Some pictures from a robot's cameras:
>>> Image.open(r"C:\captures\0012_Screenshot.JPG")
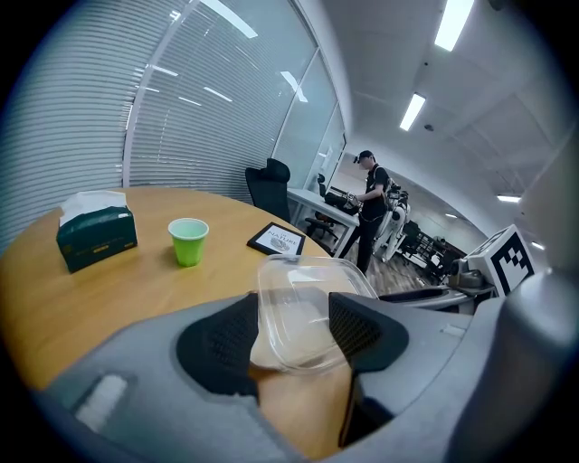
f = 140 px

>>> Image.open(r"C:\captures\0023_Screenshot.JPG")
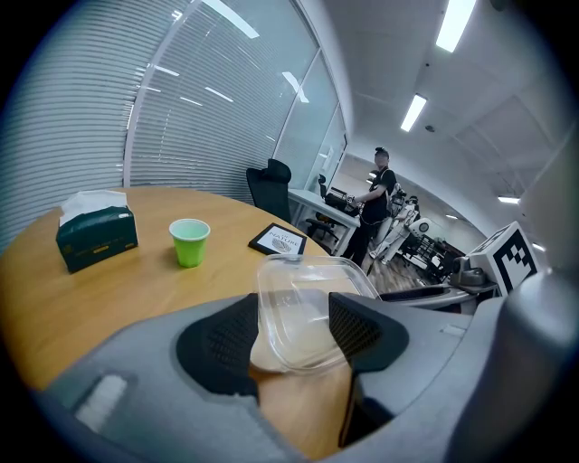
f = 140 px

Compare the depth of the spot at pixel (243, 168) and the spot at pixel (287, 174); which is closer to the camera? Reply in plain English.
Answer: Should be the spot at pixel (243, 168).
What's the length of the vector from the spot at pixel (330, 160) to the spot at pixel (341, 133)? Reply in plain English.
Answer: 0.704 m
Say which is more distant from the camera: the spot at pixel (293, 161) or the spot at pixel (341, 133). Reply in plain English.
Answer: The spot at pixel (341, 133).
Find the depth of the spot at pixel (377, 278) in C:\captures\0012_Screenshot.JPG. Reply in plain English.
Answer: Approximately 2.006 m.
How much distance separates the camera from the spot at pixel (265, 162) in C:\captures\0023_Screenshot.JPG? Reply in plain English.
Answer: Estimated at 1.140 m.
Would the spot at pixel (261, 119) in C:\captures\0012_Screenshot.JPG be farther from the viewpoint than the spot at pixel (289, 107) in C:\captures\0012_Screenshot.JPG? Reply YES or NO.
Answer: NO.
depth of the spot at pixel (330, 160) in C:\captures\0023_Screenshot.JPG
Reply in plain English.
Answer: Its depth is about 2.775 m.
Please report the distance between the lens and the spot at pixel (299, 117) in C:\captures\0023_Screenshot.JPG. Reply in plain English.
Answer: I'd estimate 1.186 m.
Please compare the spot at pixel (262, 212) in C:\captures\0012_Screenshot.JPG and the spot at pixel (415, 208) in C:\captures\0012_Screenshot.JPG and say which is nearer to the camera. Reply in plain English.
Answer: It looks like the spot at pixel (262, 212) in C:\captures\0012_Screenshot.JPG is nearer.
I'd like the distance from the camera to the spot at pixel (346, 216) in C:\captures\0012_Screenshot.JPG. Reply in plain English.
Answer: 1.384 m from the camera.
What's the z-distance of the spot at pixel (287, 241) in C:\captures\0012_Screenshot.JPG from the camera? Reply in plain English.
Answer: About 0.448 m from the camera.
